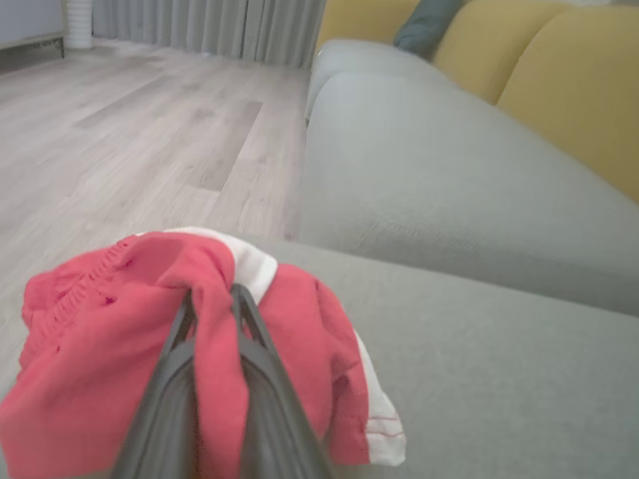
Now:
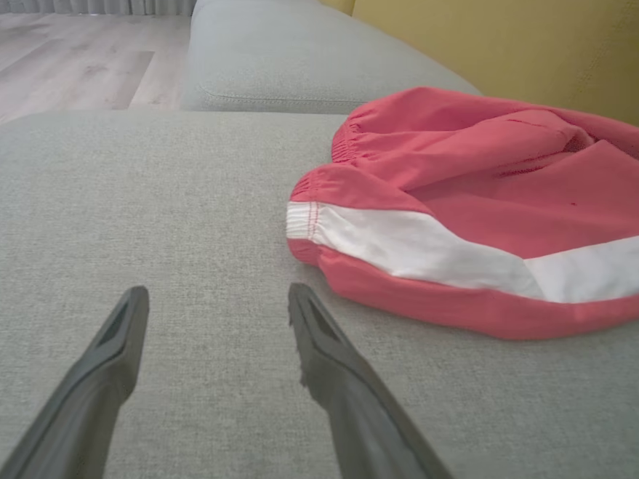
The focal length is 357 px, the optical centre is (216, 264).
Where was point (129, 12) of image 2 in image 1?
[240, 56]
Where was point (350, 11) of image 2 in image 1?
[495, 101]
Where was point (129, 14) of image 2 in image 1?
[239, 57]
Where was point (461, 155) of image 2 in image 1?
out of view
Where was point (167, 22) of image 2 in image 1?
[276, 72]
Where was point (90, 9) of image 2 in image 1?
[203, 48]
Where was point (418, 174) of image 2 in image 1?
out of view
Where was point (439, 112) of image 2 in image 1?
out of view
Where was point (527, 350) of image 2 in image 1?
out of view
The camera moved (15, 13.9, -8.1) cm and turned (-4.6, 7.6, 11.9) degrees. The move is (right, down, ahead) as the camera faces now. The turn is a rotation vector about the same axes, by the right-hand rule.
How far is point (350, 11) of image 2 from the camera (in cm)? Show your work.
Match in image 1: (495, 101)
Lens distortion: too large to triangulate
Depth by eye ≈ 136.8 cm
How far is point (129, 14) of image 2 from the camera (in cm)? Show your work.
Match in image 1: (239, 57)
Lens distortion: too large to triangulate
Depth by eye ≈ 312.1 cm
